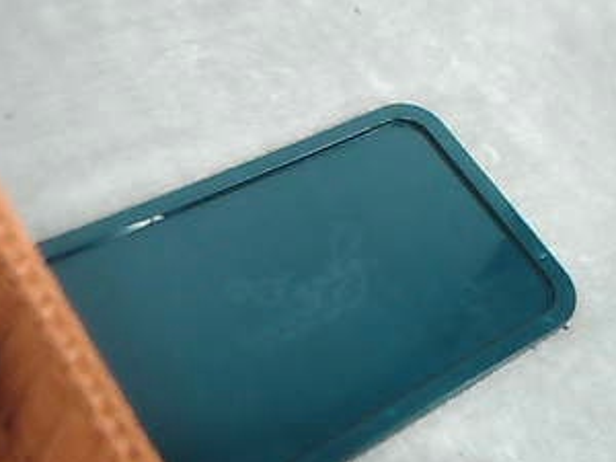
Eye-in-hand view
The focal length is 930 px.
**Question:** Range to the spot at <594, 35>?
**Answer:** The depth is 63.9 cm.

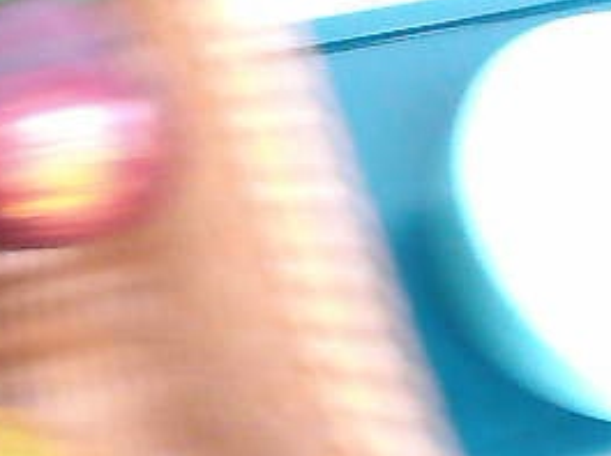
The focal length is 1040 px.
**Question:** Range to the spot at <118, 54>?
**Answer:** The depth is 24.2 cm.

